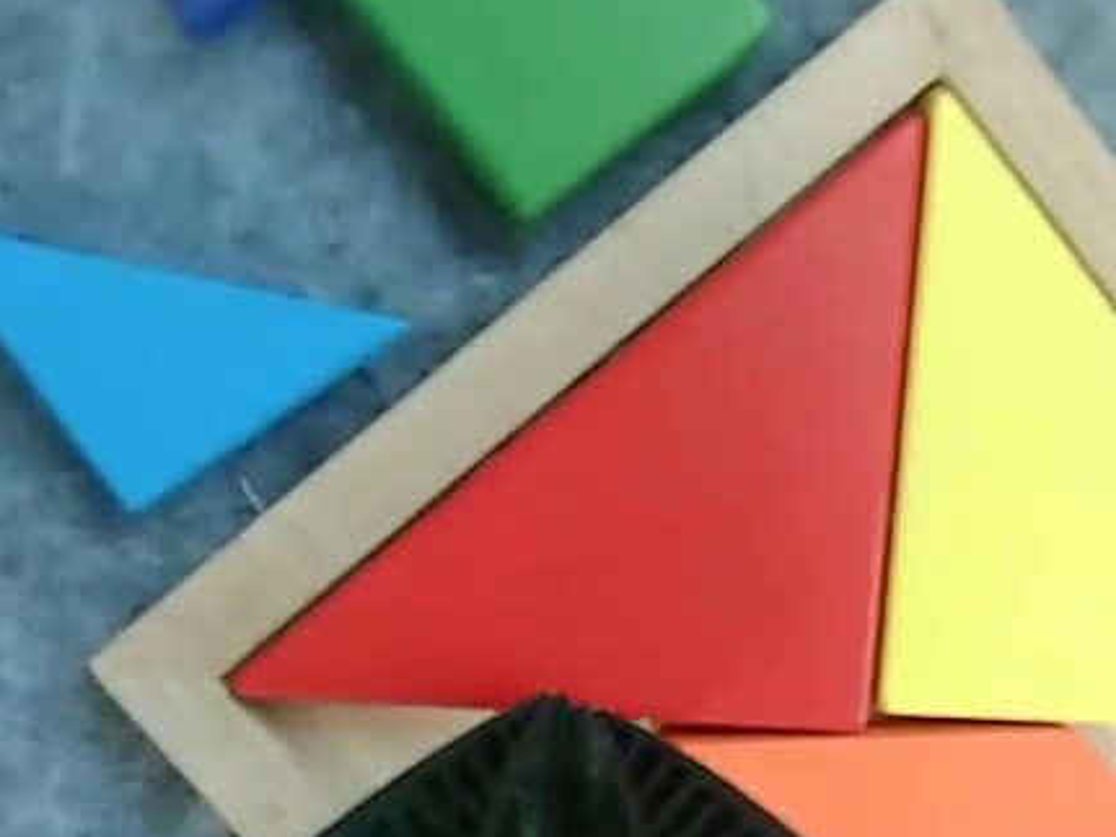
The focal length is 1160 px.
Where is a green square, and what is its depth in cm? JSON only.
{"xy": [545, 9], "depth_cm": 12.3}
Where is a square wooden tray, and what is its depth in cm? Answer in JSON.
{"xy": [643, 237], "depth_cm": 12.5}
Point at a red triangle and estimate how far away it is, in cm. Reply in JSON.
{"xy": [658, 529], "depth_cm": 12.5}
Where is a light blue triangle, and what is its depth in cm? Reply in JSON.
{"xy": [141, 353], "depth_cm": 11.8}
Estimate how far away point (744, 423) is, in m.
0.127
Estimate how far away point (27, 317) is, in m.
0.116
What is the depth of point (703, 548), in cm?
12.6
